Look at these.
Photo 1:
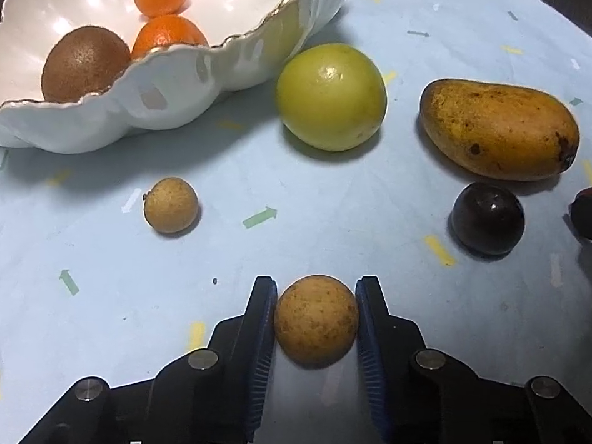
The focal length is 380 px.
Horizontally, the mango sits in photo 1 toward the right.
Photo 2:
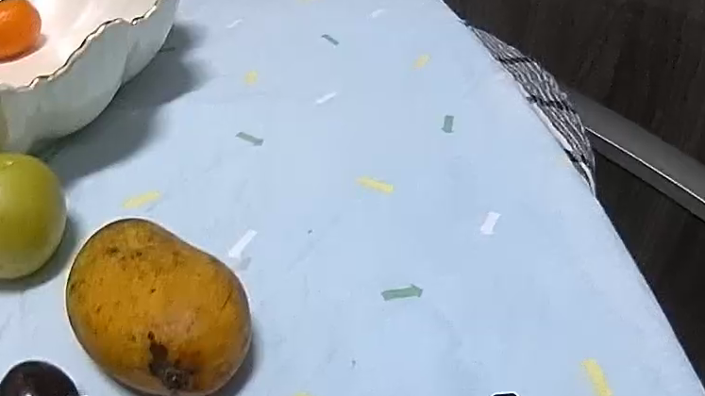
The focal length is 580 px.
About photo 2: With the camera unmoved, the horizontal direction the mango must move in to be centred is right.
